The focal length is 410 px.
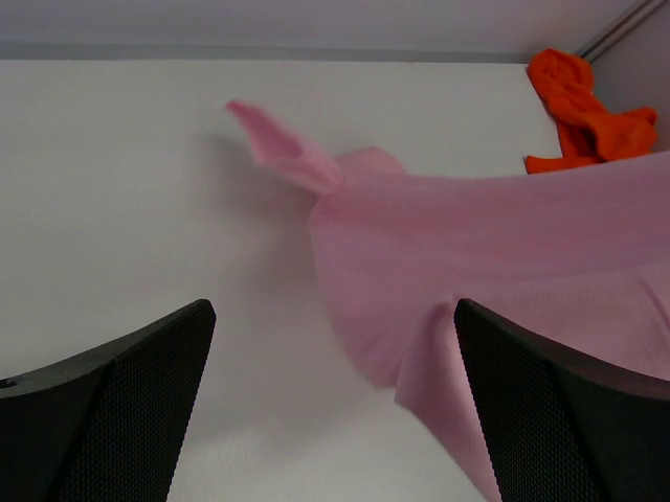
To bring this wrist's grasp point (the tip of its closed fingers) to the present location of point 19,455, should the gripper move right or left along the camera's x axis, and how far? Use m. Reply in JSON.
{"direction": "left", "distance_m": 0.045}

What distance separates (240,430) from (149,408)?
12.59 inches

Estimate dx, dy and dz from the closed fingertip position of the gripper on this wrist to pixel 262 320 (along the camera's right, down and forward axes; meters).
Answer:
(-0.076, 0.048, 0.276)

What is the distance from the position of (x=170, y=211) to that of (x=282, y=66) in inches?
9.99

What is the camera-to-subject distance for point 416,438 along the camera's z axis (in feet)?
1.457

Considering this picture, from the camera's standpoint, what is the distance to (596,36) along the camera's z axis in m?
0.793

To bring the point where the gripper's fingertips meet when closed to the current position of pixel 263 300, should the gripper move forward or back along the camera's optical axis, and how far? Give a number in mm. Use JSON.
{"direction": "forward", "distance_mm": 282}

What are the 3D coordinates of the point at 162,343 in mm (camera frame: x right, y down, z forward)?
(-45, 22, 106)

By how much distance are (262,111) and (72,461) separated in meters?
0.436

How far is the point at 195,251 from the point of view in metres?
0.423

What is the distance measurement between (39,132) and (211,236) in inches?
7.87

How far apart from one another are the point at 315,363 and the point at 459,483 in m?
0.208

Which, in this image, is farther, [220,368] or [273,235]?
[273,235]

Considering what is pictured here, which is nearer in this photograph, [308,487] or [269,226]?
[308,487]

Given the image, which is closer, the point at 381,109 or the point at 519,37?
the point at 381,109

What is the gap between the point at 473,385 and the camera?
13.0cm

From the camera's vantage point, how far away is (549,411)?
0.083 m

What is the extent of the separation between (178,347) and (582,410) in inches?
3.90

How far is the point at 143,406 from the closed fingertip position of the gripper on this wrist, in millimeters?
71

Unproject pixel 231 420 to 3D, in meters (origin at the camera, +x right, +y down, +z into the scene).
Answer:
(-0.100, 0.155, 0.388)

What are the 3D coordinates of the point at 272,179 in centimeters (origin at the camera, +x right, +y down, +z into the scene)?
(-7.5, -9.1, 48.0)

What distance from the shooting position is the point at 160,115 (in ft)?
1.505

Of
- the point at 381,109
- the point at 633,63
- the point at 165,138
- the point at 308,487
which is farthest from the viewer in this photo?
the point at 633,63

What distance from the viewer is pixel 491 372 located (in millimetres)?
114

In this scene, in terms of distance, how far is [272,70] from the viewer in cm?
53.1

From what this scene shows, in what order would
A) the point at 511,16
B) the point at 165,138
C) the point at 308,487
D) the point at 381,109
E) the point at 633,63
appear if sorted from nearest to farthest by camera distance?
the point at 308,487 < the point at 165,138 < the point at 381,109 < the point at 511,16 < the point at 633,63

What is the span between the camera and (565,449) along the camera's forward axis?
7.8 centimetres
